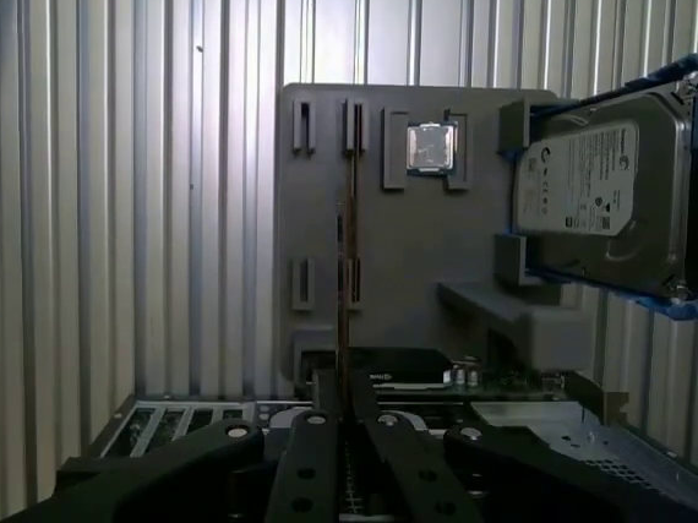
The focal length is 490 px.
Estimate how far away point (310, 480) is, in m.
0.084
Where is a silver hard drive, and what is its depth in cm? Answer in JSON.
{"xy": [594, 186], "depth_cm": 26.5}
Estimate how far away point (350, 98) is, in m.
0.343
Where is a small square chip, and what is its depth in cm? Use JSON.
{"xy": [431, 146], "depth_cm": 34.1}
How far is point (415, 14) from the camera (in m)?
0.350
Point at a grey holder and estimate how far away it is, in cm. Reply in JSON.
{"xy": [403, 254], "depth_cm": 35.3}
